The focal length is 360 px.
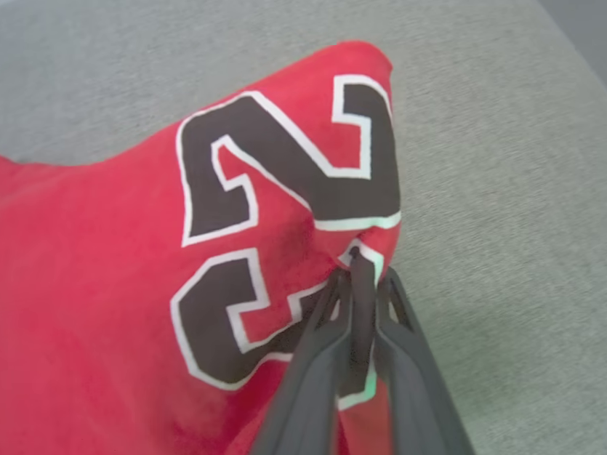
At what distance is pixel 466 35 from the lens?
0.216m

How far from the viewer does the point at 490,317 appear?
16.4 centimetres

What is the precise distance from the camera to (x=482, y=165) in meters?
0.187

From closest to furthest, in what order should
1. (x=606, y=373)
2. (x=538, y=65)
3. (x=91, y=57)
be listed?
1. (x=606, y=373)
2. (x=538, y=65)
3. (x=91, y=57)

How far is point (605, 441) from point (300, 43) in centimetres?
27.1

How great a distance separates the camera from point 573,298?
158mm

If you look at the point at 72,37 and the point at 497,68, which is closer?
the point at 497,68

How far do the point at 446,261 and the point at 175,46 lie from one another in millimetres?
223

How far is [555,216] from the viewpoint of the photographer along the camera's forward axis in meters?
0.171

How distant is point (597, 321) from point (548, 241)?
0.142ft

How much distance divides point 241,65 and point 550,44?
0.657ft

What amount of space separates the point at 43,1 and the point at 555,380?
434 mm

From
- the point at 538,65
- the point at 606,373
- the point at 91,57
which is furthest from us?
the point at 91,57

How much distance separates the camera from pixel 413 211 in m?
0.184

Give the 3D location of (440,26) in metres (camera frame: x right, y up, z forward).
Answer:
(0.090, 0.134, 0.221)

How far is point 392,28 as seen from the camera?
0.225 metres

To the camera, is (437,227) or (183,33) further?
(183,33)

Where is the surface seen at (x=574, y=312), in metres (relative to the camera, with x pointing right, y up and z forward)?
(0.130, -0.042, 0.156)

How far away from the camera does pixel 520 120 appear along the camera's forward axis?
190 millimetres

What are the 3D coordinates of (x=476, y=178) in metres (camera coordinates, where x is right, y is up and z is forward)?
(0.095, 0.027, 0.186)

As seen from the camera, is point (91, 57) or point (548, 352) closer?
point (548, 352)

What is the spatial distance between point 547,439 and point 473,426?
0.111 feet

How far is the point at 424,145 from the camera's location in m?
0.196
